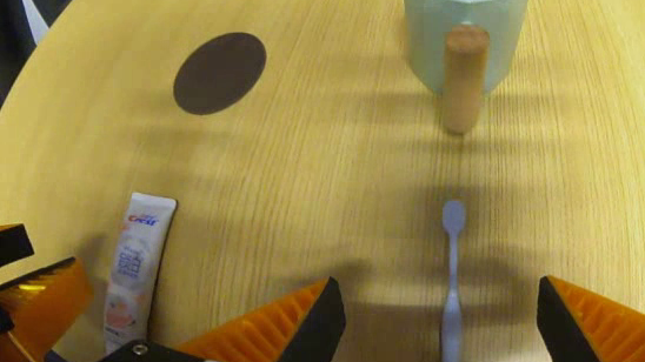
> How far does the pale toothbrush at pixel 450,316 lie from the point of view of this shot in cm? Tell me briefly.
18.9 centimetres from the camera.
> Determine whether the toothpaste at pixel 133,269 is located at a distance greater than 38 centimetres from the camera. Write 1 for yes and 0 for no.
0
> From where this photo was taken, how far away is the light blue cup at pixel 465,8 in cm? Tell me briefly.
Somewhere near 15.8 centimetres.
> the depth at the spot at pixel 290,34 in cm? Tell me briefly.
Roughly 30.3 centimetres from the viewpoint.
> What is the depth value of the spot at pixel 230,31 in cm? Tell me briefly.
32.6 centimetres.
